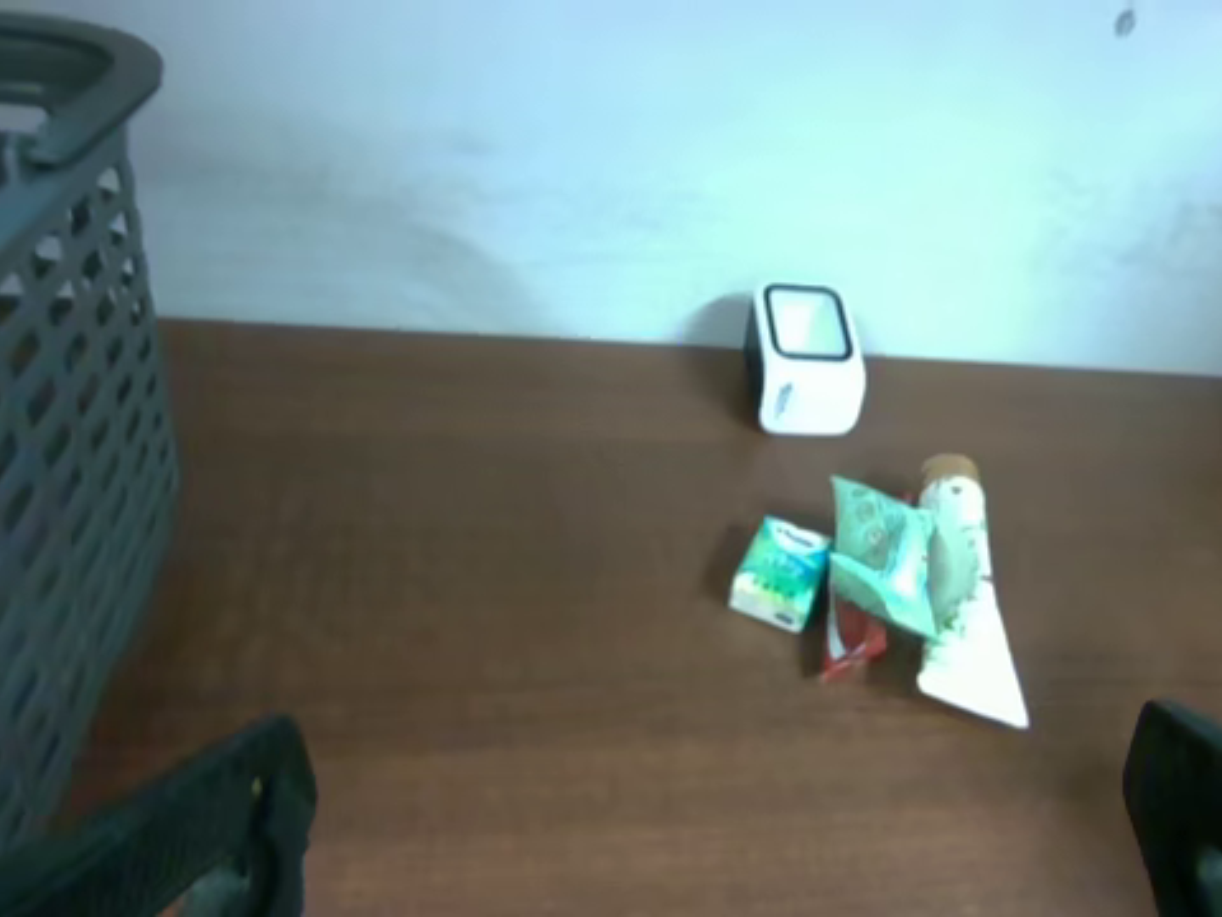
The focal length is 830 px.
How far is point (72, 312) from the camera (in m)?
0.344
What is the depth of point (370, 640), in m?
0.491
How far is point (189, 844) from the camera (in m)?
0.077
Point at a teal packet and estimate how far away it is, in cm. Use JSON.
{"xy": [884, 531], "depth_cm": 55.3}
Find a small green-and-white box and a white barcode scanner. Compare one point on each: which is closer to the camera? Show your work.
Small green-and-white box: pixel (777, 582), depth ≈ 54.3 cm
White barcode scanner: pixel (805, 365), depth ≈ 69.4 cm
Compare the depths: 54.3 < 69.4
Closer to the camera: small green-and-white box
